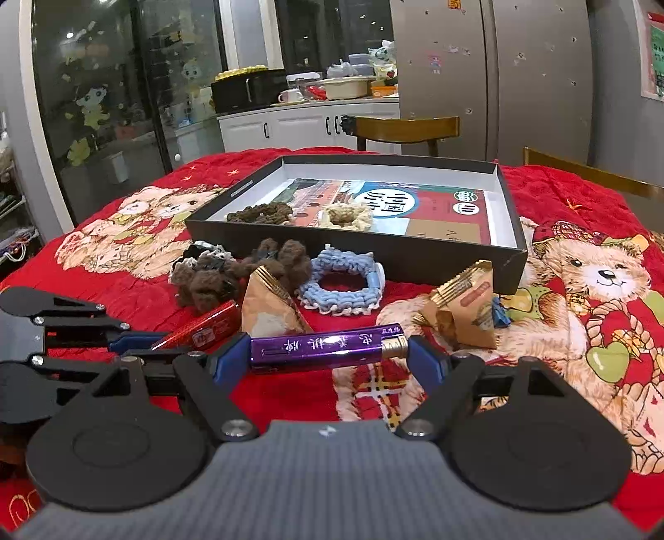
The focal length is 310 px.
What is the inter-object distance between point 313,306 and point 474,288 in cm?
11.3

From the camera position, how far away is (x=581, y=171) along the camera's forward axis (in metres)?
0.501

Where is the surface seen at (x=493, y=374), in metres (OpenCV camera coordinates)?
(0.052, 0.035, 0.083)

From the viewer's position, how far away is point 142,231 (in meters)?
0.400

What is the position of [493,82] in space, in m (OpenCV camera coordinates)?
(0.699, -0.769, 1.009)

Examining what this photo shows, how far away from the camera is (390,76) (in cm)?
162.1

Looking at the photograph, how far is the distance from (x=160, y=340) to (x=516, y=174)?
0.500 meters

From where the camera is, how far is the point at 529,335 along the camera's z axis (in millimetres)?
173

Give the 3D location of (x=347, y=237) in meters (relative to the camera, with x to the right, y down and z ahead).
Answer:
(0.014, -0.020, 0.238)

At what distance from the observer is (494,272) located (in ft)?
0.668

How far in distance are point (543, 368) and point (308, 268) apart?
7.09 inches

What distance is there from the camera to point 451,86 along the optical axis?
3.609 ft

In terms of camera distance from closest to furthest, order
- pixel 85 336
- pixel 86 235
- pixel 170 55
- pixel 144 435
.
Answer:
1. pixel 144 435
2. pixel 85 336
3. pixel 86 235
4. pixel 170 55

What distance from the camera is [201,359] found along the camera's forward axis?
9.8 cm

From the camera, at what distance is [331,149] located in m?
0.584

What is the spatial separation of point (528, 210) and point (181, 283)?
0.367 meters

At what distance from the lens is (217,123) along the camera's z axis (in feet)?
7.016

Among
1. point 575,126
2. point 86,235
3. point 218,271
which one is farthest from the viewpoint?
point 575,126

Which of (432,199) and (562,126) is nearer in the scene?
(432,199)

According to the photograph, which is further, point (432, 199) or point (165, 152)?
point (165, 152)

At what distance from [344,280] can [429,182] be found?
8.54 inches

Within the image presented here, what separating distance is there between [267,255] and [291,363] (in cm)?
12.1

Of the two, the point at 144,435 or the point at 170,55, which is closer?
the point at 144,435
